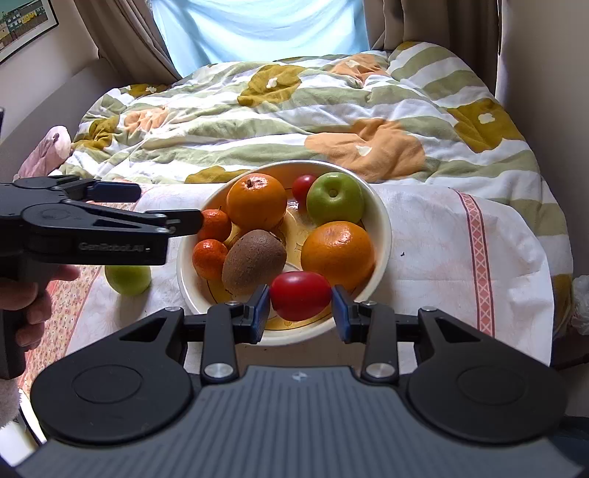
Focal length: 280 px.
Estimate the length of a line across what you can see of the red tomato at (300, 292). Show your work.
Physical size ≈ 2.6 cm
Edge pixels: (298, 271), (303, 320)
Size in the image = √((303 − 298)² + (320 − 271)²) = 49 px
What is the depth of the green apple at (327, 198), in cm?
25.1
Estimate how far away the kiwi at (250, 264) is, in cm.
23.7
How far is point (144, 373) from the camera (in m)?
0.05
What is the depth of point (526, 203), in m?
0.38
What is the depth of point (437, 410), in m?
0.04
